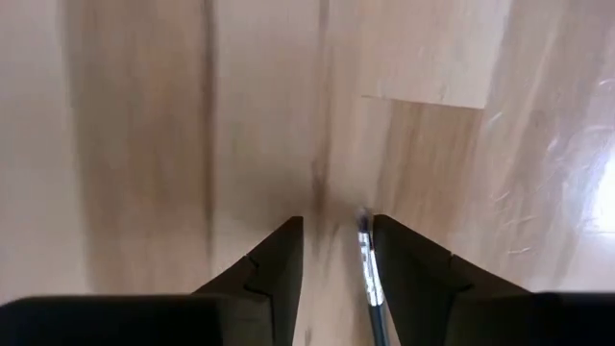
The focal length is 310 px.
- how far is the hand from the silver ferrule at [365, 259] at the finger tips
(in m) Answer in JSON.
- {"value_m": 0.014}
